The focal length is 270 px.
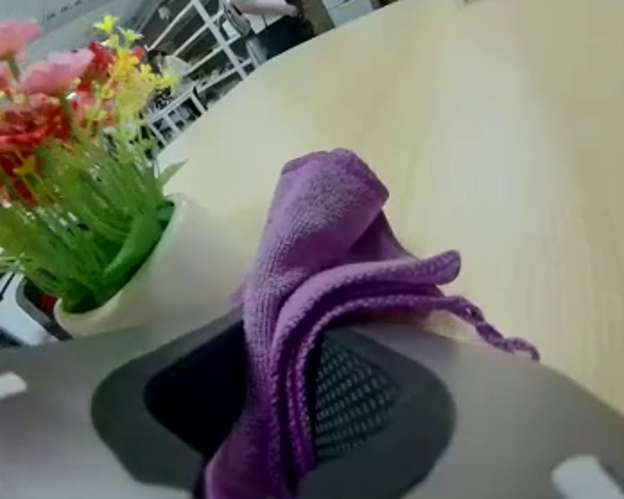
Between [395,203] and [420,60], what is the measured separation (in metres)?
0.255

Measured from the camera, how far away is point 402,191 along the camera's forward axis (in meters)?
0.191

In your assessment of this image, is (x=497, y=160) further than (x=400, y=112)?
No

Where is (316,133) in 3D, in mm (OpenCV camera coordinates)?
(8, -141, 312)

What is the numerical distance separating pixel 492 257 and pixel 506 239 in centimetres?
1.3

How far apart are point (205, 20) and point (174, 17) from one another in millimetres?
918

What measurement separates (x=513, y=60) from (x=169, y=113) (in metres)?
4.197

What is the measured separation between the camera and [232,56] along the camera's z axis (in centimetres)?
337.9

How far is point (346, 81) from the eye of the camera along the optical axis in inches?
14.57

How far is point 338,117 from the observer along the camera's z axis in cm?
31.2

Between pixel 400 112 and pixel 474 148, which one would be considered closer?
pixel 474 148

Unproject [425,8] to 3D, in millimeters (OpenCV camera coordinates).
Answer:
(276, -505, 427)

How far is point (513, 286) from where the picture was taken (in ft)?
0.390

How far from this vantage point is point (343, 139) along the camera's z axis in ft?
0.894

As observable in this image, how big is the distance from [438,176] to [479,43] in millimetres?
235

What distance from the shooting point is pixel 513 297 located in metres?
0.116

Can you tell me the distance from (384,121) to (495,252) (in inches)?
7.13

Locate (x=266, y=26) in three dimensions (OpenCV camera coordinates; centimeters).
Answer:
(-32.1, -169.8, 159.6)

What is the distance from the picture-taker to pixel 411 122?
0.757ft

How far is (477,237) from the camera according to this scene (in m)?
0.142
